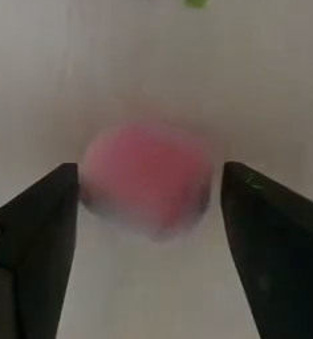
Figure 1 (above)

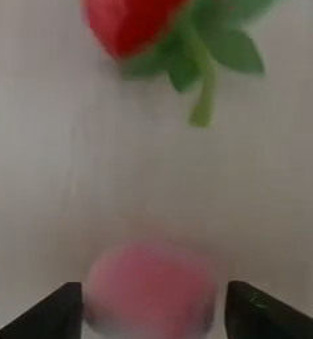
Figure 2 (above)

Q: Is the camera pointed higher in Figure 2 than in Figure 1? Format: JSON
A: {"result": "yes"}
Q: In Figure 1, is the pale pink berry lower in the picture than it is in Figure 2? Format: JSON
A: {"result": "no"}
